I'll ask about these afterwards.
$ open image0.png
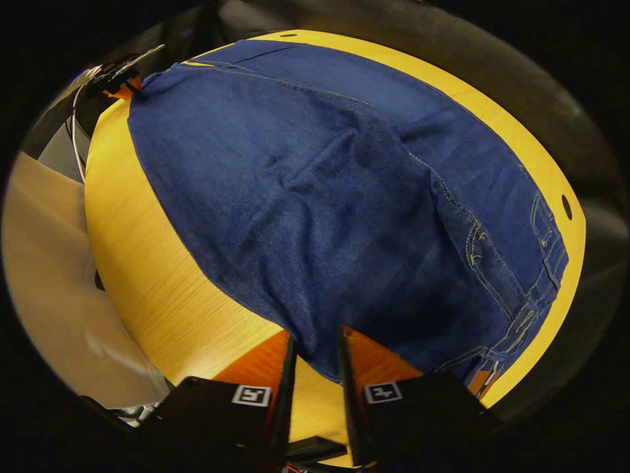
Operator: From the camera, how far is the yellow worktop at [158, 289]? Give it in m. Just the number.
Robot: 0.174
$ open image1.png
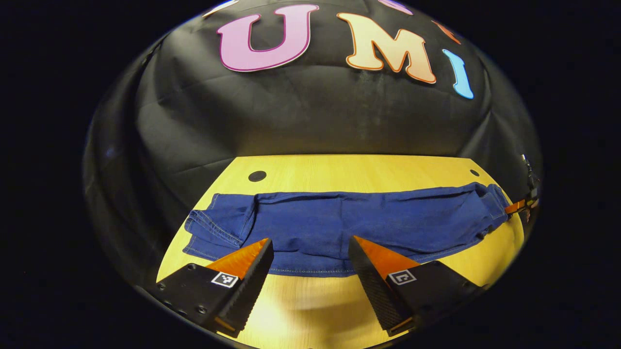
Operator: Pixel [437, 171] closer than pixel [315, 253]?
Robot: No.
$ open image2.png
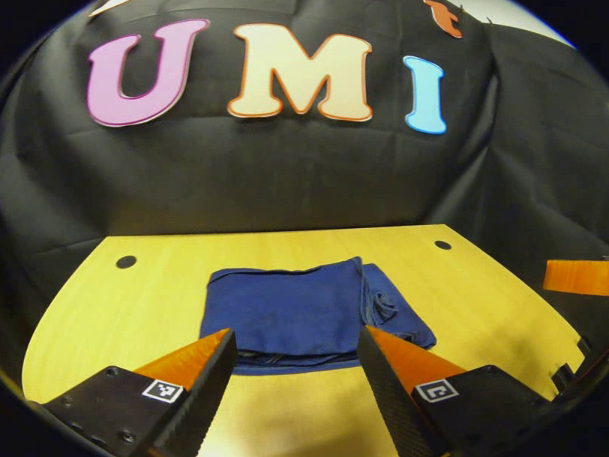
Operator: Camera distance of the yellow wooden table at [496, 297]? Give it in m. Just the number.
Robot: 0.388
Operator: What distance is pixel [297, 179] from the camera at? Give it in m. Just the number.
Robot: 0.541
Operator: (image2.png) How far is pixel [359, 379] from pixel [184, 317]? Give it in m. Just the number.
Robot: 0.287
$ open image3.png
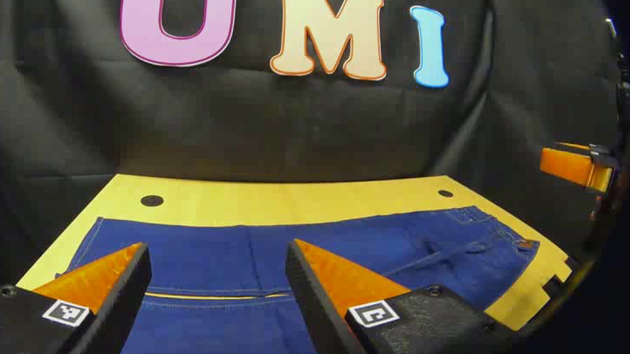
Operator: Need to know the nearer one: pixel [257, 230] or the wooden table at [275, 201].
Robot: pixel [257, 230]
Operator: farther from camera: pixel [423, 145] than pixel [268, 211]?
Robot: Yes.
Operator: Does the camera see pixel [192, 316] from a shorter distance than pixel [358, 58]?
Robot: Yes.
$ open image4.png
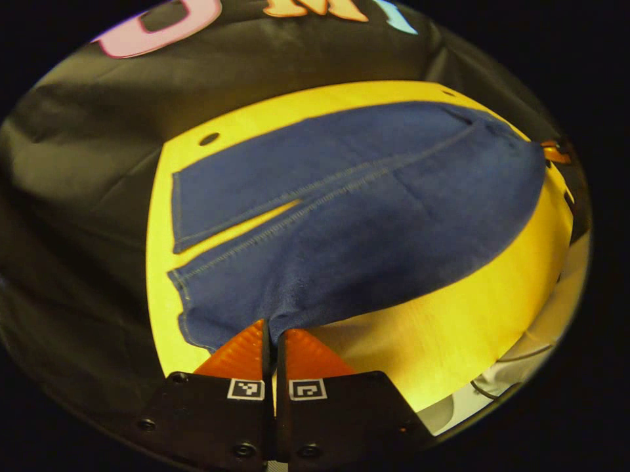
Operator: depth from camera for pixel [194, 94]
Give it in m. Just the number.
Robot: 0.302
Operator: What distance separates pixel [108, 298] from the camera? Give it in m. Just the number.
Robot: 0.299
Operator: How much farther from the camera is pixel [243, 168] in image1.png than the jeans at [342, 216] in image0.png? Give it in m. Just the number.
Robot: 0.295
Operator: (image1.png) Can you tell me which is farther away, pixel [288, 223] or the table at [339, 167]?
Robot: table at [339, 167]
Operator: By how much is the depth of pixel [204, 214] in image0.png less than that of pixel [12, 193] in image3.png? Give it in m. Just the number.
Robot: 0.187
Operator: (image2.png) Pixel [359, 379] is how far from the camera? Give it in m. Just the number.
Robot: 0.243
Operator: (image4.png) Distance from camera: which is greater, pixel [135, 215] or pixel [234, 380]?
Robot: pixel [135, 215]
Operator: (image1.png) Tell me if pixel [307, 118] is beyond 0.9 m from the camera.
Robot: No.
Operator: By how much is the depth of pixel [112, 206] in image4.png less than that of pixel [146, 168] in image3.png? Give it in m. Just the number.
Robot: 0.228
